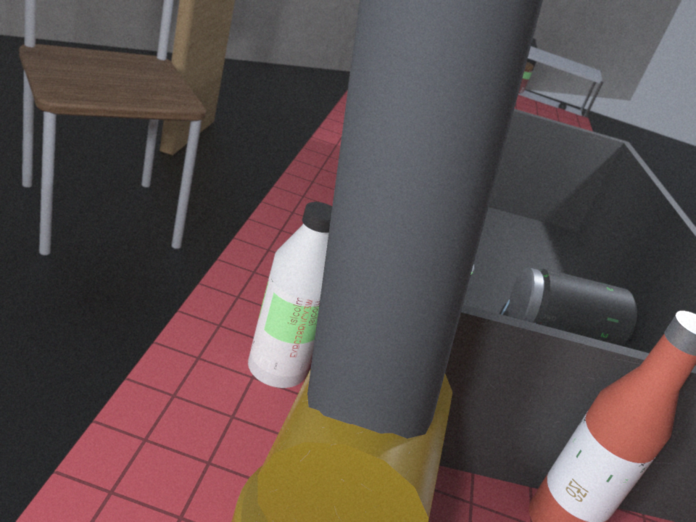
In this picture, how far from the camera is the point at (461, 82)? Reply in plain English. Answer: That's 292 millimeters.
How far does the bottle at (292, 303) lie from the point of view of this shot? Reply in plain English. Answer: 600 millimeters from the camera.
Of the jar at (574, 305) and the point at (152, 13), which one is farther from the camera? Reply in plain English. Answer: My answer is the point at (152, 13).
What's the camera depth reading for the point at (665, 432)? Reply in plain English. Answer: 515 millimeters from the camera.
How far away does the point at (142, 25) sit from the point where this was shot? Reply in plain English. Answer: It's roughly 3424 millimeters from the lens.
Can you tell how far the point at (257, 302) is from the camera? Reply in plain English. Answer: Looks like 755 millimeters.
